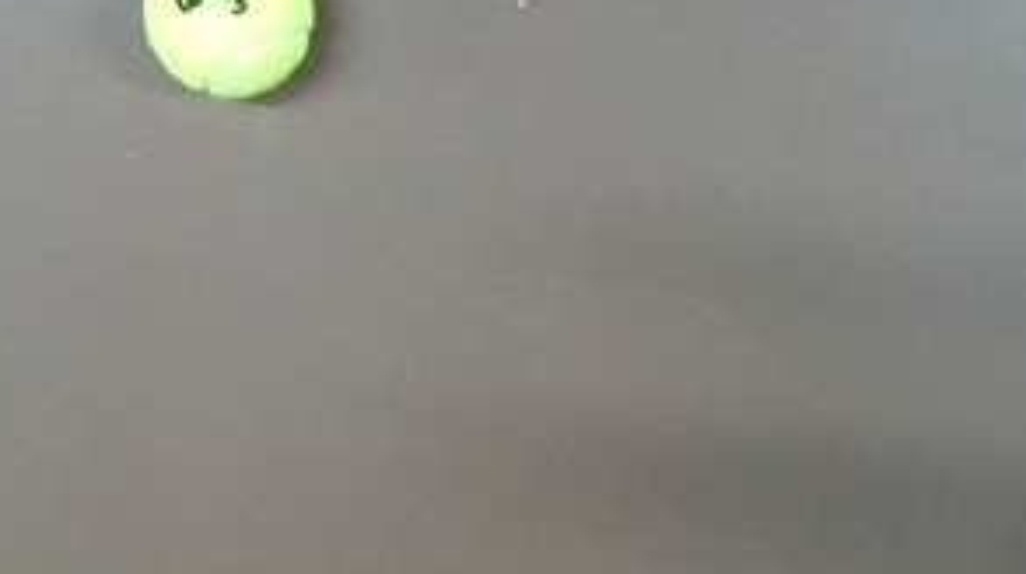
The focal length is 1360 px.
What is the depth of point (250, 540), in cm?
63.2
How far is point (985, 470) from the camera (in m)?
0.614
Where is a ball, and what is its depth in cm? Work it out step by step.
Position in the image: (229, 8)
Endpoints: (145, 12), (313, 12)
Apparent size = 313 - 145 = 168 px
True size ~ 6.7 cm
Distance = focal length * true size / apparent size = 1360 * 6.7 / 168 = 54.2 cm
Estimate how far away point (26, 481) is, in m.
0.631
